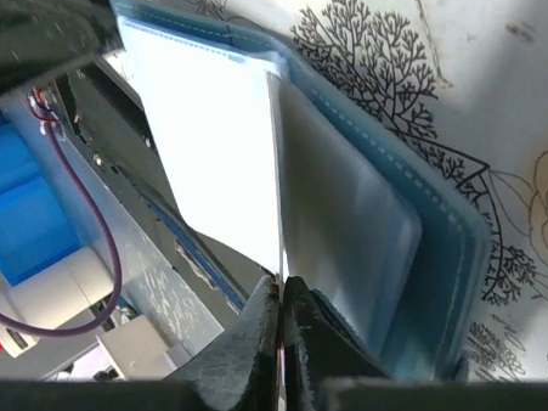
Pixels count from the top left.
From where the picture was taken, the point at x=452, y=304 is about 11.5 centimetres away.
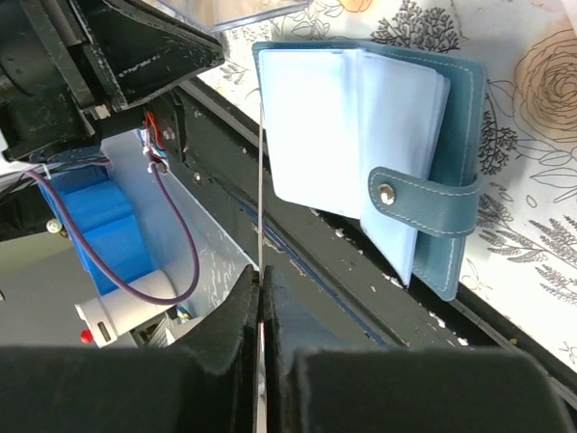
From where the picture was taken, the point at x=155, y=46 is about 27.5 centimetres away.
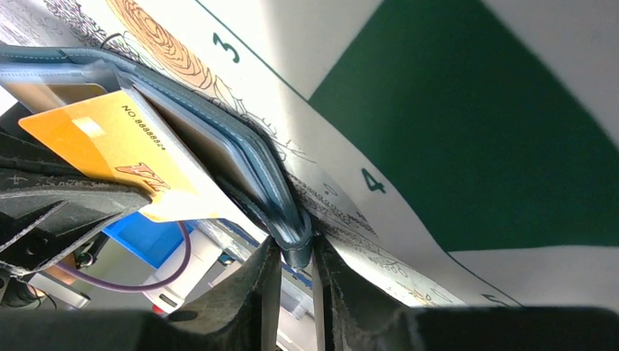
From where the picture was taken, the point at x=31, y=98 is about 16.5 centimetres away.
